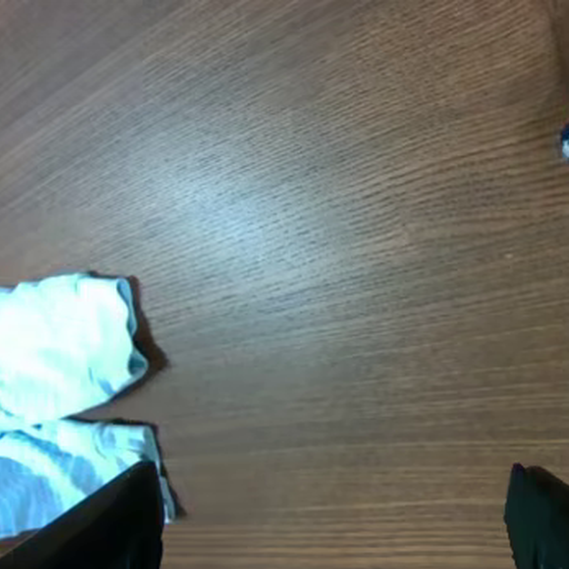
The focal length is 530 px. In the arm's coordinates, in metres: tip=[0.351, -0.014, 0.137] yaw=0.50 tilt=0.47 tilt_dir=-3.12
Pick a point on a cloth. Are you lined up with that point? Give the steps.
Cloth: pixel (18, 355)
Going straight down, the gripper lands at: (490, 308)
Error right in the image ≈ -0.323 m
Error up in the image ≈ -0.071 m
Image right, in the arm's axes = (cos(yaw), sin(yaw)) = (cos(0.50), sin(0.50)) = (0.878, 0.479)
Image up, in the arm's axes = (-sin(yaw), cos(yaw)) = (-0.479, 0.878)
Move = error right × image right + error up × image up = -0.323 × (0.878, 0.479) + (-0.071) × (-0.479, 0.878) = (-0.250, -0.217) m
Target = tip + move = (0.351, -0.014) + (-0.250, -0.217) = (0.101, -0.231) m
Distance to move = √((-0.250)² + (-0.217)²) = 0.331 m
Lined up (within 0.02 m)? 0.331 ≥ 0.02, so no
